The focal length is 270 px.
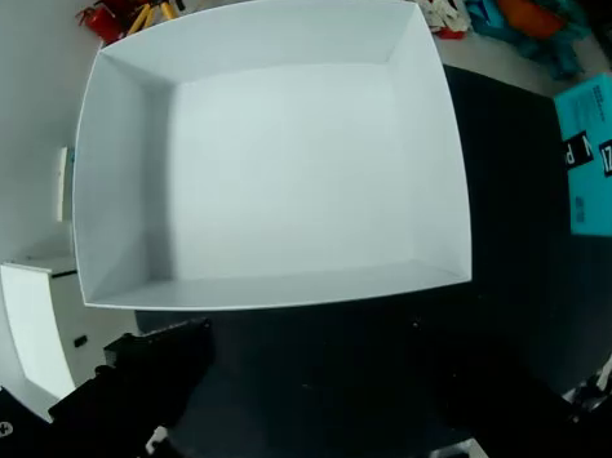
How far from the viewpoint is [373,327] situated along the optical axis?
1.128ft

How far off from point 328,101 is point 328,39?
0.289ft

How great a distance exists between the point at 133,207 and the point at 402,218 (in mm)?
361

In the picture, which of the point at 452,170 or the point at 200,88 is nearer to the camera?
the point at 452,170

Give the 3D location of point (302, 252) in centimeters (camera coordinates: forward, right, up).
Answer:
(34.3, -0.4, -2.9)

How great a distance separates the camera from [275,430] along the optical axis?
34.7 cm

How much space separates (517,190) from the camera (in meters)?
0.342

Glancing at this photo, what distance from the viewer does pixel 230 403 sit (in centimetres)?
34.7

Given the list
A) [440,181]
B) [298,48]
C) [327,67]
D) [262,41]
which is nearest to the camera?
[440,181]

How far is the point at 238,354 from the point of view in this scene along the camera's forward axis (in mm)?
345

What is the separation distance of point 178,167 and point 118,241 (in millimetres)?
132

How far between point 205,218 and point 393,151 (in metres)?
0.263

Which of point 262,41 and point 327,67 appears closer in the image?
point 262,41

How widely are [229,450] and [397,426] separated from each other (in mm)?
295

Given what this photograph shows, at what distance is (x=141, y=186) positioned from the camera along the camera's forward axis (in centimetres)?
33.9

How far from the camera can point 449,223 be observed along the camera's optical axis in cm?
23.5

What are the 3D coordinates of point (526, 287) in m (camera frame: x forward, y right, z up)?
(0.342, 0.371, -0.098)

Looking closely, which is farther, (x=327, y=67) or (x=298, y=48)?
(x=327, y=67)

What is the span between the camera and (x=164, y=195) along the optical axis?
0.343 m

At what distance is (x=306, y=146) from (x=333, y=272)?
6.45 inches

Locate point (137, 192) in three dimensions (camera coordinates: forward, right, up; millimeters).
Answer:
(328, -236, 51)

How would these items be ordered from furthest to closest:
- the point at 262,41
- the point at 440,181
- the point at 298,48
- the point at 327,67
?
the point at 327,67
the point at 298,48
the point at 262,41
the point at 440,181

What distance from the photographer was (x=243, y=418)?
34.7 centimetres
